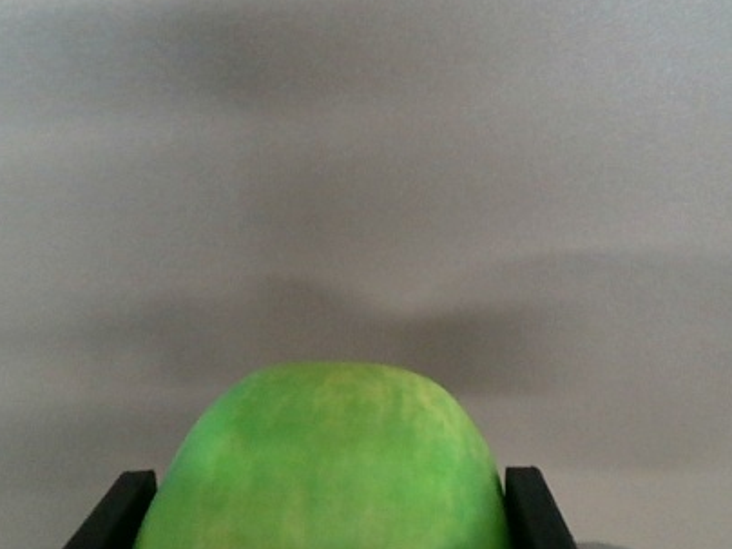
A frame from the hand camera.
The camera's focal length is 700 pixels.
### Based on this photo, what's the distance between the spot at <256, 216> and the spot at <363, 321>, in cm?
4.6 centimetres

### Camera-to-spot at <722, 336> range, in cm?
20.9 centimetres

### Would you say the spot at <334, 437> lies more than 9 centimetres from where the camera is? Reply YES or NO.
YES

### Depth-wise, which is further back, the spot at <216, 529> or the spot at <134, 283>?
the spot at <134, 283>

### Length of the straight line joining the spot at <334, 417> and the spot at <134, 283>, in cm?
11.8 centimetres

